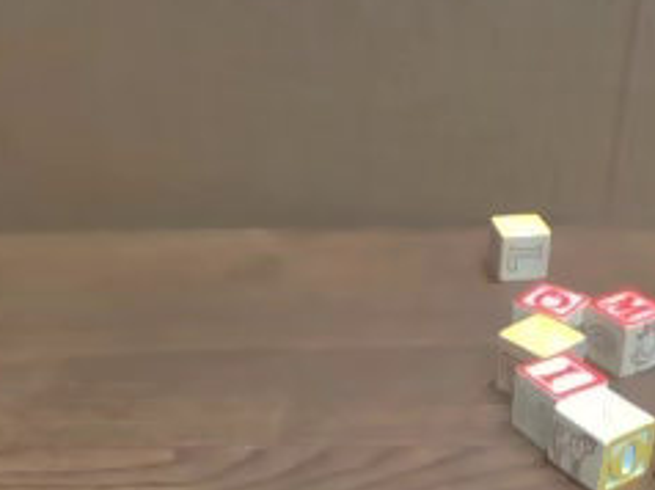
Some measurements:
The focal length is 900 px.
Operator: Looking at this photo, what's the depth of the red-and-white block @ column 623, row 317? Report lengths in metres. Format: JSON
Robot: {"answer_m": 0.435}
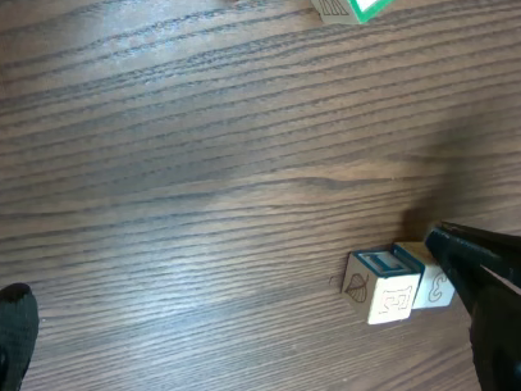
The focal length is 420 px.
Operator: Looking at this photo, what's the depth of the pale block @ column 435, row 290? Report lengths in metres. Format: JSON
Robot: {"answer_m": 0.246}
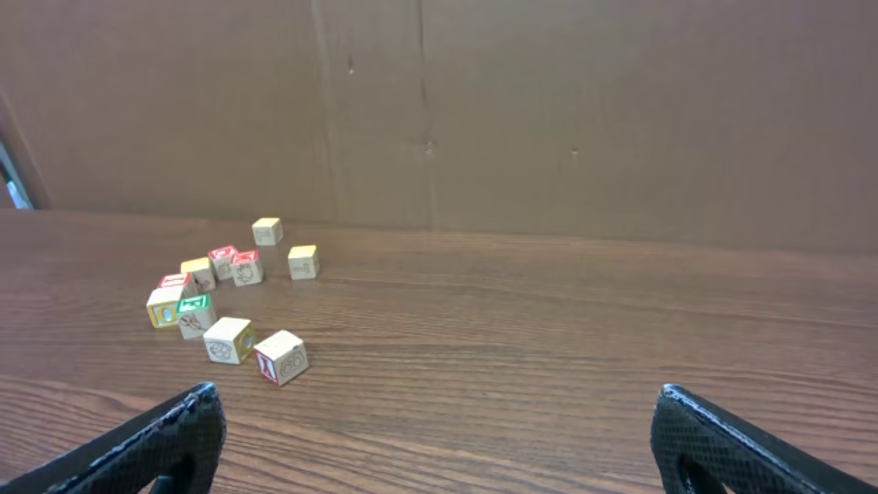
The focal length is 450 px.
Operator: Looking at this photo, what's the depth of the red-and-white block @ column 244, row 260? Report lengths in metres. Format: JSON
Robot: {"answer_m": 0.521}
